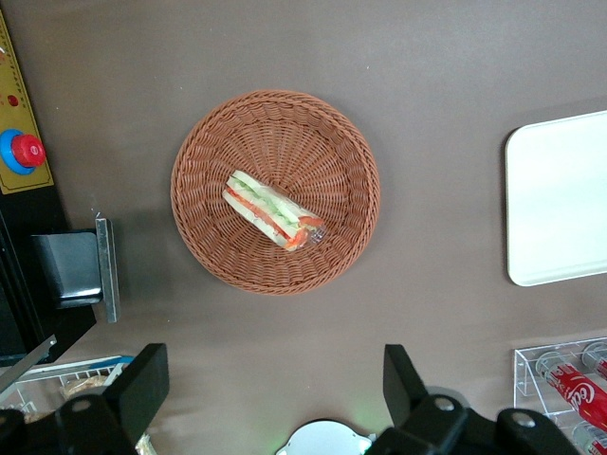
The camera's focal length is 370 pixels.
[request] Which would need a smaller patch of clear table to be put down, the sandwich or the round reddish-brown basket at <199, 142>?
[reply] the sandwich
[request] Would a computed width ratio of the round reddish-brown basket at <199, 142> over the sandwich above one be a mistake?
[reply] no
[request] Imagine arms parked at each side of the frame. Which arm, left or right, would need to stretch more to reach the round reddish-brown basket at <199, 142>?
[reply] right
